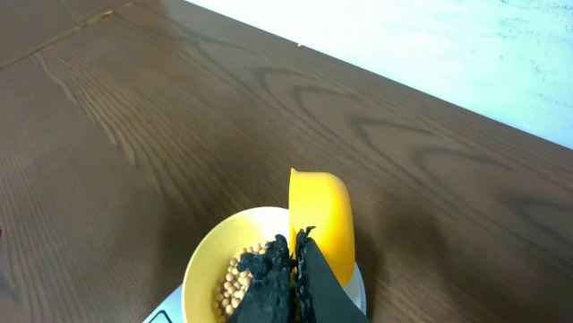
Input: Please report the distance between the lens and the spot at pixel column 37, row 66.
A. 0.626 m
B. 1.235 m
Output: A
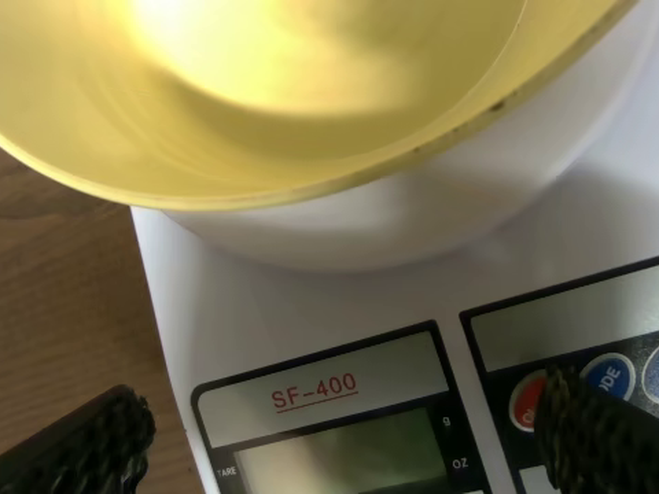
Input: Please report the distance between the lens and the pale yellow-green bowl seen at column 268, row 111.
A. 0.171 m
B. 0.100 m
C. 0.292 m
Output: B
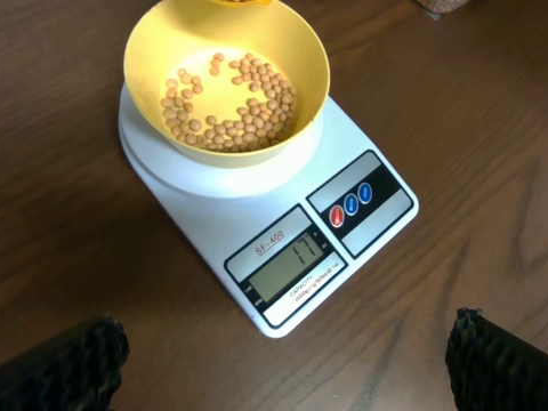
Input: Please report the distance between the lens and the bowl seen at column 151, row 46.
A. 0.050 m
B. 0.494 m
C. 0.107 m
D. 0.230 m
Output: D
